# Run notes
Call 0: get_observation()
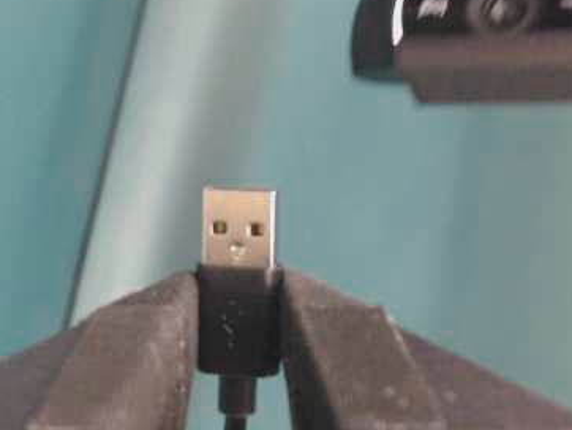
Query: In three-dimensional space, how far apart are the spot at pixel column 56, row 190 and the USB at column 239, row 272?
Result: A straight line from the spot at pixel column 56, row 190 to the USB at column 239, row 272 would be 11.4 in long.
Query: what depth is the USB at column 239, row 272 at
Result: The distance between the lens and the USB at column 239, row 272 is 6.0 in.
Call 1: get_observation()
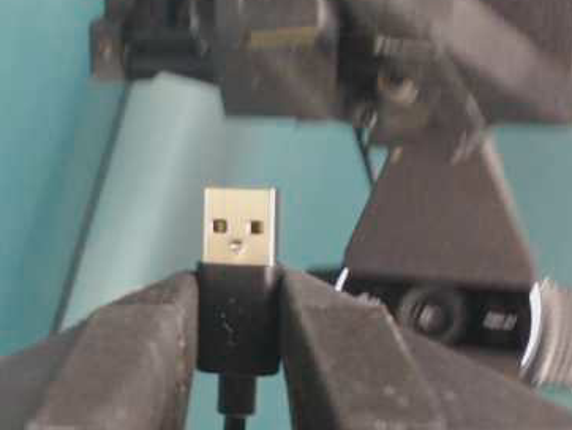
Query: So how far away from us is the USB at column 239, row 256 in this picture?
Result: Along the camera's viewing axis, the USB at column 239, row 256 is 6.0 in out.
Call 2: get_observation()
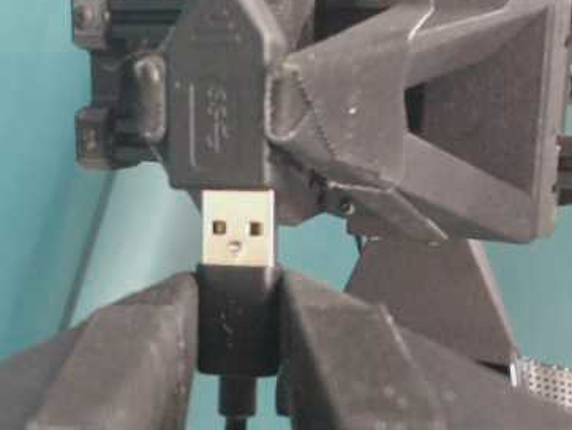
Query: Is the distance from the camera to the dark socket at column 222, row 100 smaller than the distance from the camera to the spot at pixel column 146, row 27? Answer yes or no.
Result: Yes
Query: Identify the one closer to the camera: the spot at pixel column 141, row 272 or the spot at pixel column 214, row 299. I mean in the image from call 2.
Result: Of the spot at pixel column 141, row 272 and the spot at pixel column 214, row 299, the one in front from the camera's view is the spot at pixel column 214, row 299.
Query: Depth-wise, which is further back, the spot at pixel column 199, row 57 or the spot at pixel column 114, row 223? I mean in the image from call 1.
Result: As for the spot at pixel column 199, row 57 and the spot at pixel column 114, row 223, the farther away is the spot at pixel column 114, row 223.
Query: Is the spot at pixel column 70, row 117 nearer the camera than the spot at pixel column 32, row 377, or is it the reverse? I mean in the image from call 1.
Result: Of the spot at pixel column 70, row 117 and the spot at pixel column 32, row 377, the shallower in depth is the spot at pixel column 32, row 377.
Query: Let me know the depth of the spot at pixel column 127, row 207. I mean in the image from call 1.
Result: The spot at pixel column 127, row 207 lies at roughly 18.0 in from the camera.
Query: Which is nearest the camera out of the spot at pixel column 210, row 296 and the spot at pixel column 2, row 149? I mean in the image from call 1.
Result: Of the spot at pixel column 210, row 296 and the spot at pixel column 2, row 149, the lower depth value goes to the spot at pixel column 210, row 296.
